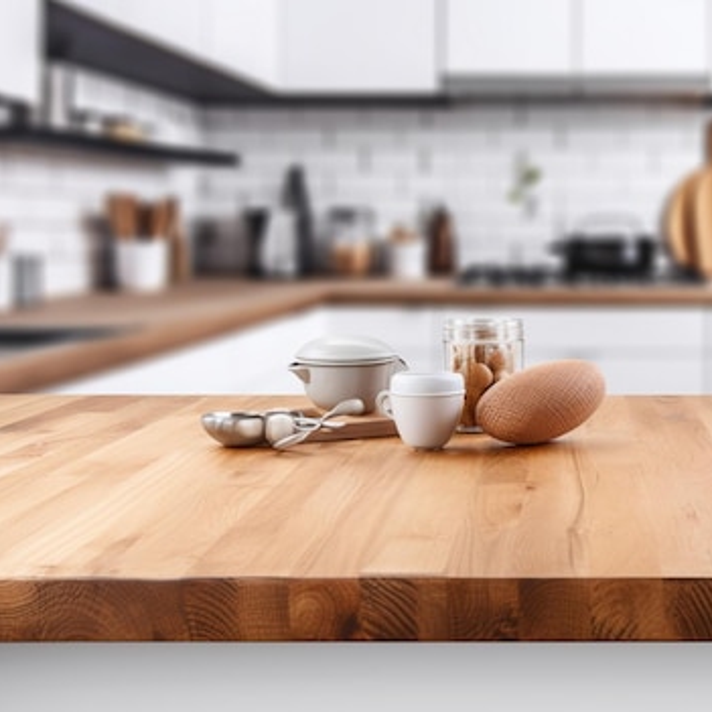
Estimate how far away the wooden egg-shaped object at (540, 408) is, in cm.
142.2
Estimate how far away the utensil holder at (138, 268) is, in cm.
414.1
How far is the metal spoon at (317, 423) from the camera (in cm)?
149.0
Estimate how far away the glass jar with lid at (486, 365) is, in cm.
155.7
